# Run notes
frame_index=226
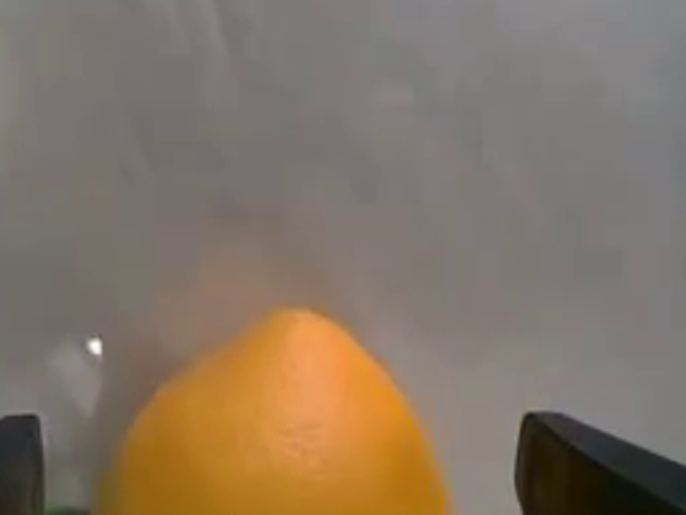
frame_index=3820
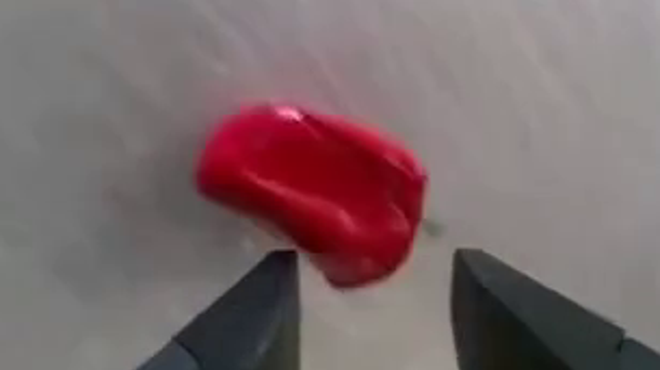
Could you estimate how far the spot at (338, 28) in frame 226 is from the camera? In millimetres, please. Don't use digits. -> One hundred fifty millimetres.
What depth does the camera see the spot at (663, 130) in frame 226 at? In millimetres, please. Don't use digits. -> One hundred sixty-nine millimetres.
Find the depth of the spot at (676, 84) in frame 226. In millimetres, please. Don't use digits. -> One hundred sixty-eight millimetres.
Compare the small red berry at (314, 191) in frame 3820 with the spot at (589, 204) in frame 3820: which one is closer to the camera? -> The small red berry at (314, 191) in frame 3820.
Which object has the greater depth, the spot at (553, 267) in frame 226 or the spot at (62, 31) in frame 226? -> The spot at (553, 267) in frame 226.
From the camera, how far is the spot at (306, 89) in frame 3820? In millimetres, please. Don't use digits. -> One hundred twenty-six millimetres.
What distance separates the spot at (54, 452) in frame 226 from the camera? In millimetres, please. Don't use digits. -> One hundred fifty millimetres.
